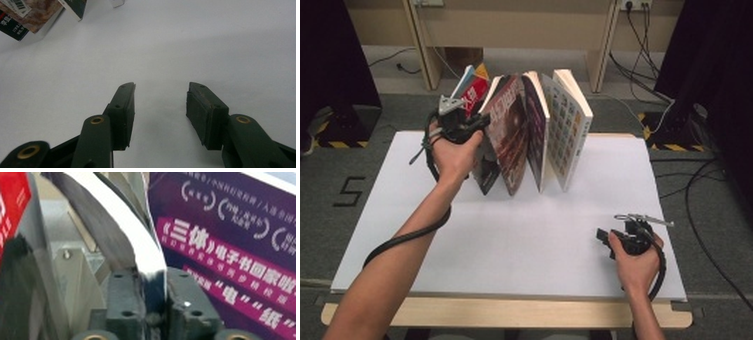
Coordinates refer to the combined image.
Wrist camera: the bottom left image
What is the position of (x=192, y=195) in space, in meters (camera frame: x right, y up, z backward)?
(0.032, 0.045, -0.233)

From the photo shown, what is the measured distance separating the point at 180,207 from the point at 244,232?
5.3 cm

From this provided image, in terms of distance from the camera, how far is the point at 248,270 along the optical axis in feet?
0.71

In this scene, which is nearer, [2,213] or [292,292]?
[2,213]

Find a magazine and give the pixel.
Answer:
(125,236)

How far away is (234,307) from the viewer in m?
0.23

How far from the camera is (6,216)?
17.5cm

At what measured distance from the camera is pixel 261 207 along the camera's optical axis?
203 millimetres

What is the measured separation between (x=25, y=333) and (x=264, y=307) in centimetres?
15.8

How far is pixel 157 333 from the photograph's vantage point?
95 millimetres

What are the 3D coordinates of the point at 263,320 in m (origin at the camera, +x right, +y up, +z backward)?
(0.079, -0.045, -0.217)

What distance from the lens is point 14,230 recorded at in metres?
0.18

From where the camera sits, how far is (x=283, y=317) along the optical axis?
0.677ft

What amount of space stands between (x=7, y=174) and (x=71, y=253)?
10.3 cm

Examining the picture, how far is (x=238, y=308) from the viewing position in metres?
0.23

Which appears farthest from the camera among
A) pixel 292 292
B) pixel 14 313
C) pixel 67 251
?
pixel 67 251

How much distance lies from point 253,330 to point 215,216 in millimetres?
87

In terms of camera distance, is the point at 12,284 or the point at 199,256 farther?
the point at 199,256
